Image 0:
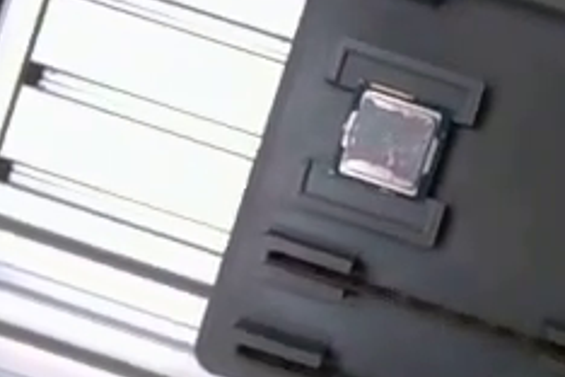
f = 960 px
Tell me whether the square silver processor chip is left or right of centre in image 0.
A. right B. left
A
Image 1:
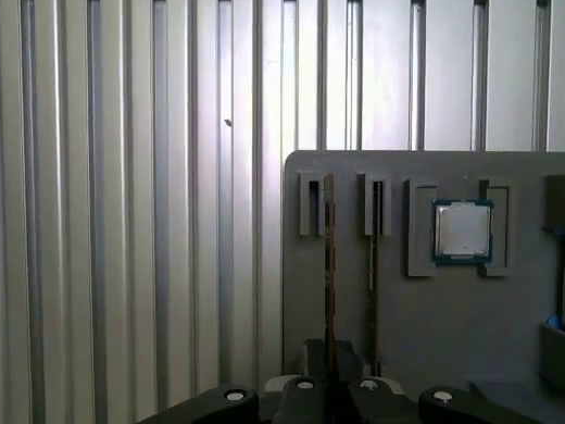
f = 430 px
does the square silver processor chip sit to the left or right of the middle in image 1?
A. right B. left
A
